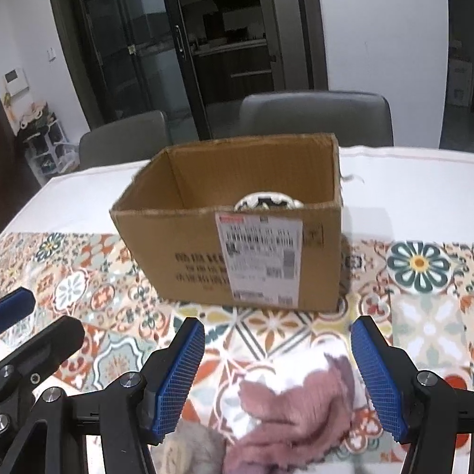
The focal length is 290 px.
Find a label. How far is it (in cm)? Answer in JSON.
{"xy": [174, 461], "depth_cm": 20.2}
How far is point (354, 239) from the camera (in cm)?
40.5
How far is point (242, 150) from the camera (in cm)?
34.9
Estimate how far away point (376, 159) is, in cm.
55.8
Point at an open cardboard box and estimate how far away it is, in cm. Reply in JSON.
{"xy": [235, 245], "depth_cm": 26.1}
